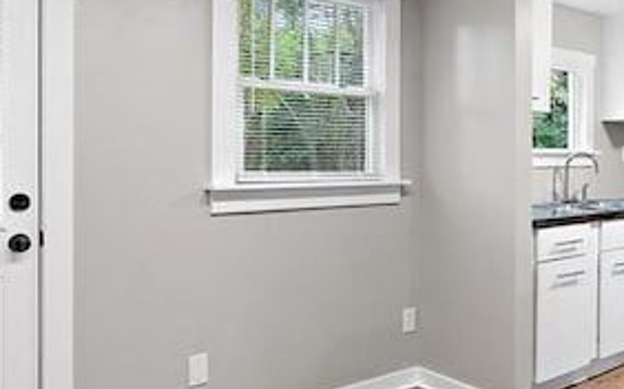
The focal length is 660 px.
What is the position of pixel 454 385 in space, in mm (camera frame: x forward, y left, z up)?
(3322, -748, -993)

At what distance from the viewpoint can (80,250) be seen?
8.61 feet

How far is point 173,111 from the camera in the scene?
111 inches

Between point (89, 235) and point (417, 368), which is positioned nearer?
point (89, 235)

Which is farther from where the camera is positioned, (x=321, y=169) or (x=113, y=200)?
(x=321, y=169)

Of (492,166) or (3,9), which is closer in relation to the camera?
(3,9)

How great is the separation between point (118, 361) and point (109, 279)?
12.7 inches

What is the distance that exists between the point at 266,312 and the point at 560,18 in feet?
9.37

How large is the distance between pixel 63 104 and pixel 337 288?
147 centimetres

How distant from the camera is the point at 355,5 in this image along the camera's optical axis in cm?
335

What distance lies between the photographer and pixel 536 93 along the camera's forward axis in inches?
126

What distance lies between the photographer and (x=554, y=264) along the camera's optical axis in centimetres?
323

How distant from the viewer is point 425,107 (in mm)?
3505

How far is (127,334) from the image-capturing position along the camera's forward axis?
2.73m

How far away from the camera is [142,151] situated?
108 inches

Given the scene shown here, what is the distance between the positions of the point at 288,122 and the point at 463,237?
104 centimetres

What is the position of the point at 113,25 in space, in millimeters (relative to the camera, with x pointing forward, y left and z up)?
(2676, 730, 646)

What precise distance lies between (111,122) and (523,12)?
1.86 m

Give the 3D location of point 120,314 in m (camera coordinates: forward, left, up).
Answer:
(2.71, 0.72, -0.47)

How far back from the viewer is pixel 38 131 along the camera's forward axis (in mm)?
2543

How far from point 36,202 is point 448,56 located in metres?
2.00
